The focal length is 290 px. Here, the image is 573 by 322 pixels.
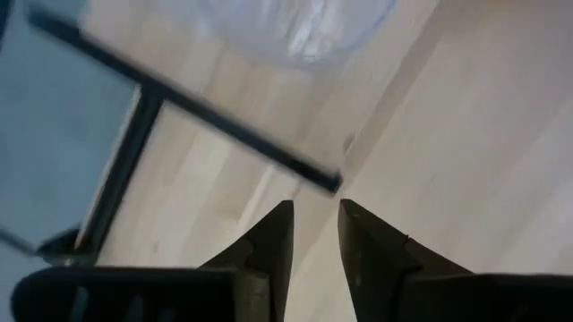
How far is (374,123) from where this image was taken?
318mm

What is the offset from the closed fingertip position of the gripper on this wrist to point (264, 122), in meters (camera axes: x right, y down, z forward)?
(-0.025, -0.045, 0.071)

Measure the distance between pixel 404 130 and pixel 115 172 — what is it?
353mm

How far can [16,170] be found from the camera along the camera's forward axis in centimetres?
112.7

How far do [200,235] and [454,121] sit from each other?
0.327 metres

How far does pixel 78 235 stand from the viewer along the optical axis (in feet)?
1.309

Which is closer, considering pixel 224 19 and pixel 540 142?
pixel 224 19

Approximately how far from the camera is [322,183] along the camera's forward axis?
0.501ft

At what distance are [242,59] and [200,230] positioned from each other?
0.844ft

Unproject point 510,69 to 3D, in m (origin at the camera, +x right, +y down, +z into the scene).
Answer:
(0.225, -0.096, 0.291)

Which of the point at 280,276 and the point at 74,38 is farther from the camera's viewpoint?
the point at 74,38

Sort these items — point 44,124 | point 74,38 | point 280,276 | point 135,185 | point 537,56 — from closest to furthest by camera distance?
point 280,276
point 74,38
point 537,56
point 135,185
point 44,124

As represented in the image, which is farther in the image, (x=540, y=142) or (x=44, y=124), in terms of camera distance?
(x=44, y=124)

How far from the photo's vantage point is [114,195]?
1.225 ft

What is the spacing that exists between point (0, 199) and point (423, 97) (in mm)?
1570

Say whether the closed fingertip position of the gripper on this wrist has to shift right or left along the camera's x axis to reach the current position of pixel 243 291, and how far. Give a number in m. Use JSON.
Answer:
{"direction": "left", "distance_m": 0.016}

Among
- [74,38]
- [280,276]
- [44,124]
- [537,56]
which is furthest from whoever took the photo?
[44,124]

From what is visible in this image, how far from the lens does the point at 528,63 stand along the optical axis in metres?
0.288

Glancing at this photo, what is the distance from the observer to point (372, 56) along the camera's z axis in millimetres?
167

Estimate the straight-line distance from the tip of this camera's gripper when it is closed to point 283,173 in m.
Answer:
0.233

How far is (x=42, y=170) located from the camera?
1101 millimetres

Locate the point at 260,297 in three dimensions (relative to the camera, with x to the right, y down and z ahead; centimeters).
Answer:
(-0.5, 2.2, 4.8)

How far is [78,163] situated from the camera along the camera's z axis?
1.081 m

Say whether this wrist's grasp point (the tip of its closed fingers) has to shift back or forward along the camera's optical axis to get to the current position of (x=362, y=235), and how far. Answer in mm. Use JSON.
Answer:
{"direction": "back", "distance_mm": 34}

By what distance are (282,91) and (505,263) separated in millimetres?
330

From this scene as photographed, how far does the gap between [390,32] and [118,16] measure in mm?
165

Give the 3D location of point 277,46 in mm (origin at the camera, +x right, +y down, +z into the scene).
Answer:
(-7, -70, 172)
